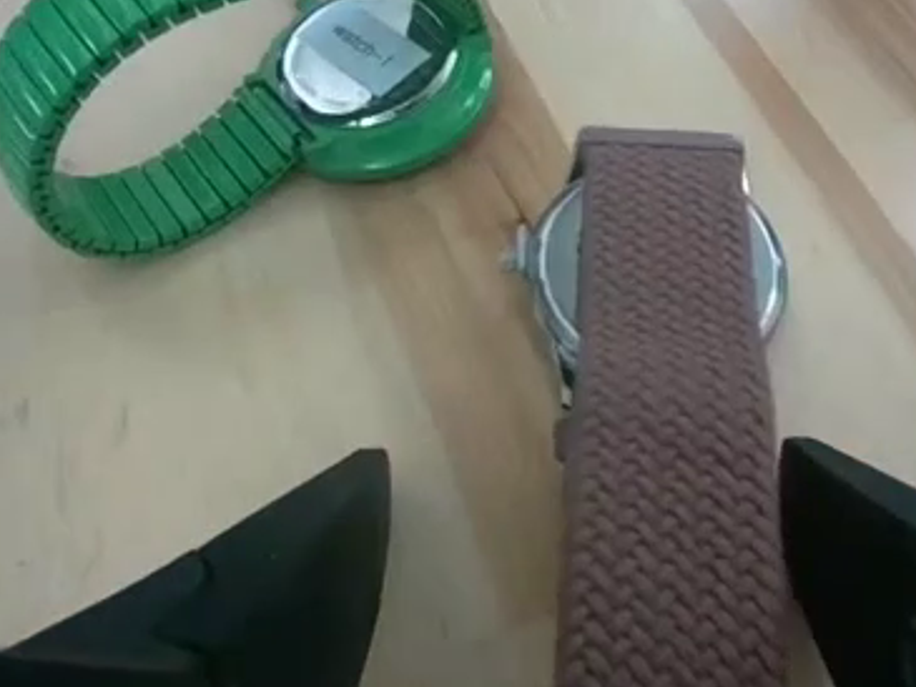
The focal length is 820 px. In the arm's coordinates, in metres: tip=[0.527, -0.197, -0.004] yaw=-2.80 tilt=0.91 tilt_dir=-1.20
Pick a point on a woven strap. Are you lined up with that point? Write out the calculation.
Woven strap: pixel (661, 382)
Where the gripper would land, going straight down: (592, 477)
Error right in the picture ≈ 0.007 m
Error up in the picture ≈ 0.002 m
Picture right, in the arm's axes = (cos(yaw), sin(yaw)) = (cos(-2.80), sin(-2.80)) = (-0.942, -0.335)
Picture up, in the arm's axes = (-sin(yaw), cos(yaw)) = (0.335, -0.942)
Move = error right × picture right + error up × picture up = 0.007 × (-0.942, -0.335) + 0.002 × (0.335, -0.942) = (-0.006, -0.004) m
Target = tip + move = (0.527, -0.197) + (-0.006, -0.004) = (0.521, -0.201) m
Distance to move = √((-0.006)² + (-0.004)²) = 0.007 m
Lined up (within 0.02 m)? 0.007 < 0.02, so yes
